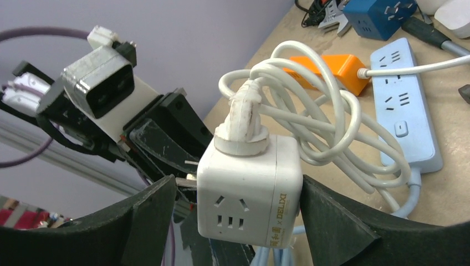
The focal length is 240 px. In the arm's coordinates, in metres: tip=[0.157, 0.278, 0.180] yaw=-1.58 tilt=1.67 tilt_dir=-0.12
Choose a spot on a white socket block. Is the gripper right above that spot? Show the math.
White socket block: pixel (249, 185)
Going straight down, the gripper lands at: (367, 262)
Offset right in the image ≈ 0.017 m, ignoring height (the point only appears left of the landing spot because of the viewpoint)
Offset up in the image ≈ -0.020 m, ignoring height (the point only appears above the landing spot because of the viewpoint)
Image right, in the arm's axes = (cos(yaw), sin(yaw)) = (cos(-1.58), sin(-1.58)) = (-0.009, -1.000)
Image up, in the arm's axes = (-sin(yaw), cos(yaw)) = (1.000, -0.009)
Move = offset right × image right + offset up × image up = 0.017 × (-0.009, -1.000) + (-0.020) × (1.000, -0.009) = (-0.020, -0.017) m
Goal = tip + move = (0.157, 0.278) + (-0.020, -0.017) = (0.137, 0.261) m
Distance to move = √((-0.020)² + (-0.017)²) = 0.026 m
Lined up (within 0.02 m)? 0.026 ≥ 0.02, so no
